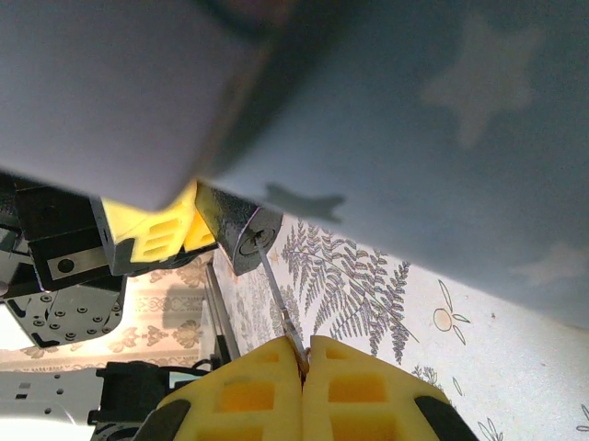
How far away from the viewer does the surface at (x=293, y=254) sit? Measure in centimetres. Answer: 26.5
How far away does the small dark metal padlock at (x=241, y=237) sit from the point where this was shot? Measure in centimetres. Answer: 9.3
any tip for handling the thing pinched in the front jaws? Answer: Keep it lined up with the slot and don't force it sideways, since it's thin and could bend.
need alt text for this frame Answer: Two yellow grippers working a slim metal piece into a dark lock-like block.
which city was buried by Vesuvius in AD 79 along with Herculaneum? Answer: Pompeii
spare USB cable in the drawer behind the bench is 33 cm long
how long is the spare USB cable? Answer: 33 cm
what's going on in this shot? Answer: Yellow gripper jaws hold a thin metal piece against the slot of a dark metal block, which a second yellow gripper seems to be holding over a fern-print surface.
